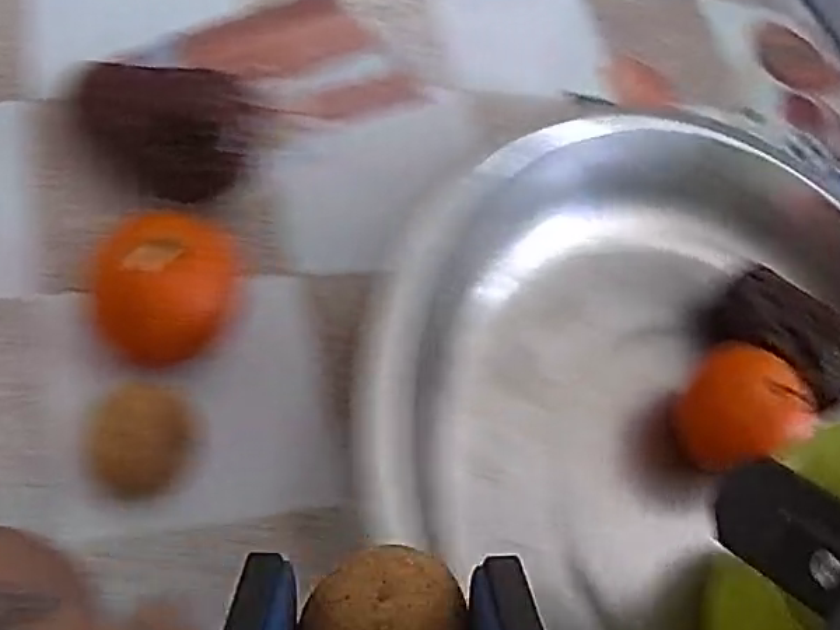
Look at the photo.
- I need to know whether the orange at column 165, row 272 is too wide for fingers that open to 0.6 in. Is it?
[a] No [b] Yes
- [b] Yes
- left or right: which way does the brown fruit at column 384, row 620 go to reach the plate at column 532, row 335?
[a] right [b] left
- [a] right
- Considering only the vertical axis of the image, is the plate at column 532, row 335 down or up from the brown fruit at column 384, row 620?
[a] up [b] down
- [a] up
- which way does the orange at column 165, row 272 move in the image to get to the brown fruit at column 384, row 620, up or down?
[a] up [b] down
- [b] down
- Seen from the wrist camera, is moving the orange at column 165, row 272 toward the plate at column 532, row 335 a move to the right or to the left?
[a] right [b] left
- [a] right
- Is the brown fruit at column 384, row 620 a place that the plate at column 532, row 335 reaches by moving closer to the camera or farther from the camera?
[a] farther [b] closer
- [b] closer
